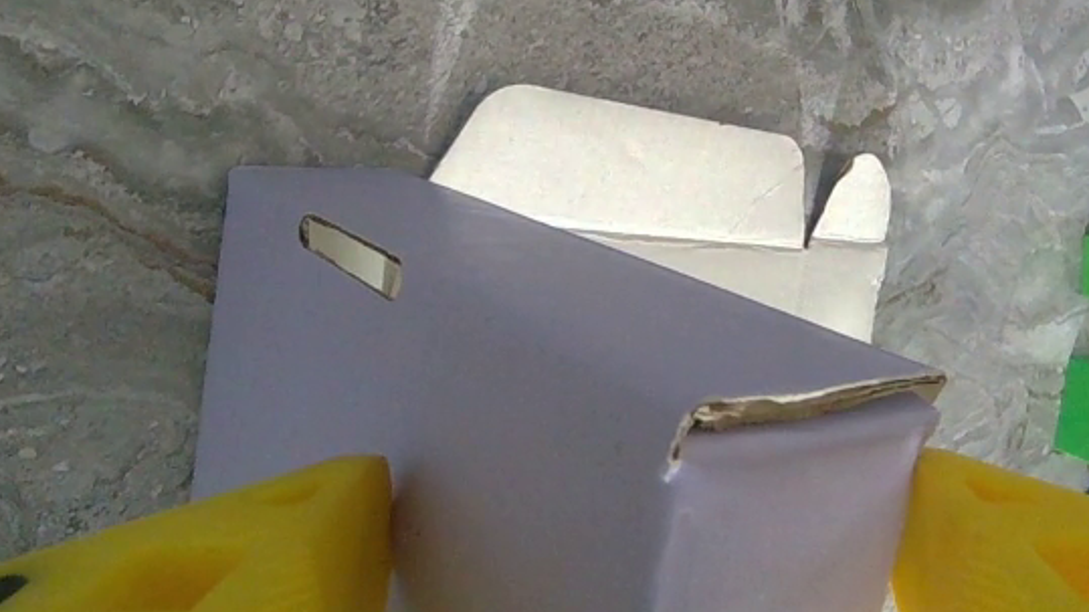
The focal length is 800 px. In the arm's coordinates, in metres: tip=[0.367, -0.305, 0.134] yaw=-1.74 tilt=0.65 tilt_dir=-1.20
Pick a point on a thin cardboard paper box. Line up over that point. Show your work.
Thin cardboard paper box: pixel (651, 469)
Where the gripper would land: (635, 501)
Error right in the image ~ -0.014 m (measured in the arm's xy plane; from this camera angle, the point appears right of the landing spot)
Error up in the image ~ 0.018 m
Image right, in the arm's axes = (cos(yaw), sin(yaw)) = (cos(-1.74), sin(-1.74)) = (-0.168, -0.986)
Image up, in the arm's axes = (-sin(yaw), cos(yaw)) = (0.986, -0.168)
Move = error right * image right + error up * image up = -0.014 * (-0.168, -0.986) + 0.018 * (0.986, -0.168) = (0.020, 0.011) m
New position = tip + move = (0.367, -0.305) + (0.020, 0.011) = (0.387, -0.294) m
Distance to move = sqrt(0.020**2 + 0.011**2) = 0.023 m
Lined up already (within 0.02 m)? 0.023 >= 0.02, so no
